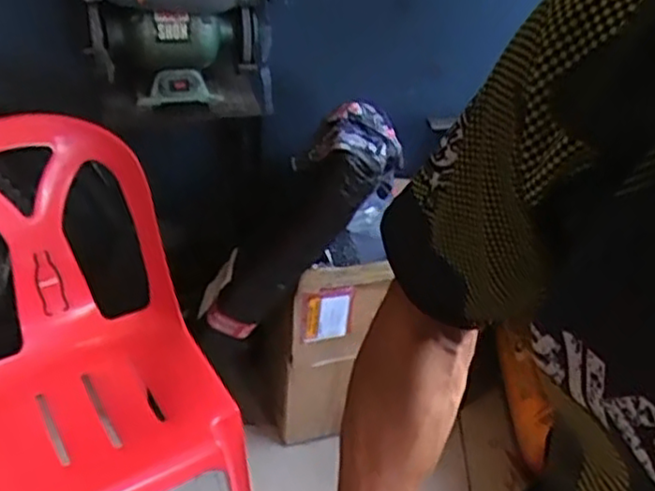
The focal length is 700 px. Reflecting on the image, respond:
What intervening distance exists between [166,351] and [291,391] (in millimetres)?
283

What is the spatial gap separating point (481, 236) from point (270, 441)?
49.10 inches

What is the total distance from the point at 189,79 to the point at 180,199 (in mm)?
263

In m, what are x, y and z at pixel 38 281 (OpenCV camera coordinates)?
(-0.506, 0.063, 1.220)

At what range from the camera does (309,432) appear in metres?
1.528

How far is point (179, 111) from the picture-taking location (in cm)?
135.5

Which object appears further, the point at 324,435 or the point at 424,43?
the point at 324,435

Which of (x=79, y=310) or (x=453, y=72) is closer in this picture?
(x=79, y=310)

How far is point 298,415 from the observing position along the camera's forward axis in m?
1.484

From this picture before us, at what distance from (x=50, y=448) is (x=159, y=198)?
1.733 ft

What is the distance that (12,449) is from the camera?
1.160m

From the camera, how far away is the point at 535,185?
1.011ft

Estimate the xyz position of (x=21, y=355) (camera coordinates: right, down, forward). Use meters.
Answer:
(-0.528, 0.190, 1.199)

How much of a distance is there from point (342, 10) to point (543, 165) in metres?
1.136

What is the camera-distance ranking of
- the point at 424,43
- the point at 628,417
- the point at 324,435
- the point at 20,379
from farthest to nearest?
the point at 324,435, the point at 424,43, the point at 20,379, the point at 628,417

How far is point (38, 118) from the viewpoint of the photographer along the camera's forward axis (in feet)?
3.838

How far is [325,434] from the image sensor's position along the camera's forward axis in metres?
1.531

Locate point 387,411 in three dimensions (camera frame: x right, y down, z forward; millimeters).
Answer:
(42, 115, 482)

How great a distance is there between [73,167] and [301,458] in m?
0.795

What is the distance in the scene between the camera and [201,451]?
107.8 centimetres

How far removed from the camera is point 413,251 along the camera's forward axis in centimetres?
47.0

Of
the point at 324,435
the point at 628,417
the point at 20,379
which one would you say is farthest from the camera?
the point at 324,435

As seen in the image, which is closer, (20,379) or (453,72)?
(20,379)
